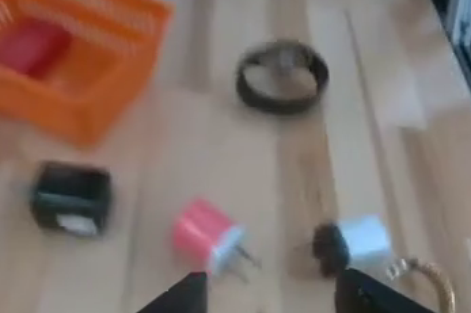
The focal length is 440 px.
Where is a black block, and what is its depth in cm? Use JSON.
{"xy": [71, 198], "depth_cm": 23.7}
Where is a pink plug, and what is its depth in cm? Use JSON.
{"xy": [205, 235], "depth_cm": 24.0}
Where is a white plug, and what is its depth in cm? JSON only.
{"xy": [356, 243], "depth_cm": 25.1}
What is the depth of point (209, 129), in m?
0.319
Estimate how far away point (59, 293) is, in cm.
24.0
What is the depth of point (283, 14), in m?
0.410
